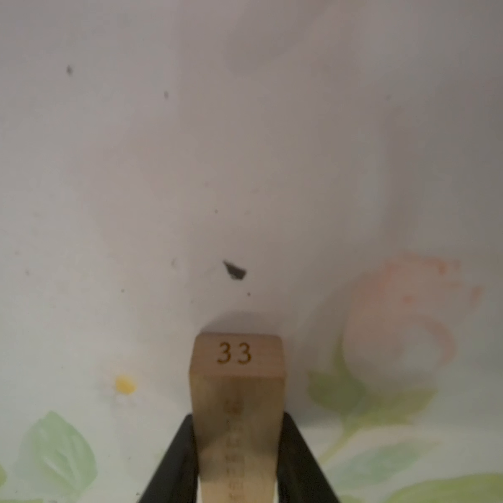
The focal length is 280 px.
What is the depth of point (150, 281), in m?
0.077
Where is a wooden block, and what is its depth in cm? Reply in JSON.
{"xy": [237, 374], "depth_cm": 7.0}
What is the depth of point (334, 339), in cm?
7.9
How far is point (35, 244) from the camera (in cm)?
7.4
